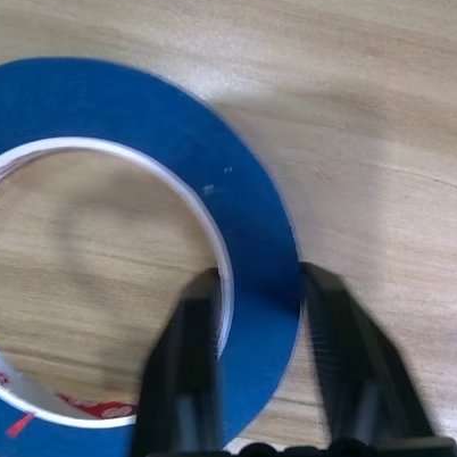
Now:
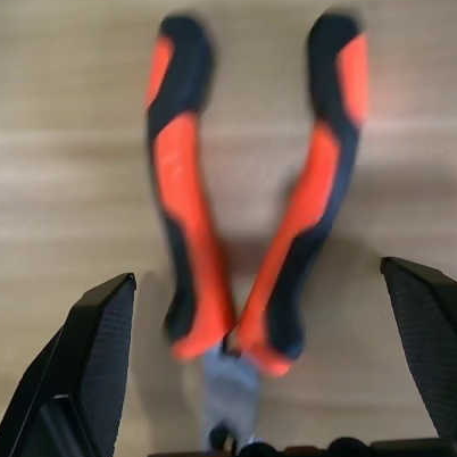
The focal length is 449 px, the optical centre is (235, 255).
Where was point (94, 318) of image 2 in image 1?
on the gripper
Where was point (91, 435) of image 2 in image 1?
on the gripper
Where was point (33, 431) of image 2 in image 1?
on the gripper
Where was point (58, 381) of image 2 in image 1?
on the gripper
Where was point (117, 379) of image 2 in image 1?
on the gripper
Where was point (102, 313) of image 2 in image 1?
on the gripper
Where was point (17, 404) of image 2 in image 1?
on the gripper
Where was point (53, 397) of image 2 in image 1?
on the gripper
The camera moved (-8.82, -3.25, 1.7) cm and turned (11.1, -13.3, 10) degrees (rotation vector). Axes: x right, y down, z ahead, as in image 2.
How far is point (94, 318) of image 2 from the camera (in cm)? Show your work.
Same point in image 1: it moves with the camera, so can't triangulate
Depth ≈ 9.9 cm
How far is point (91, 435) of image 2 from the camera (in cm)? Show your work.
Same point in image 1: it moves with the camera, so can't triangulate
Depth ≈ 8.6 cm
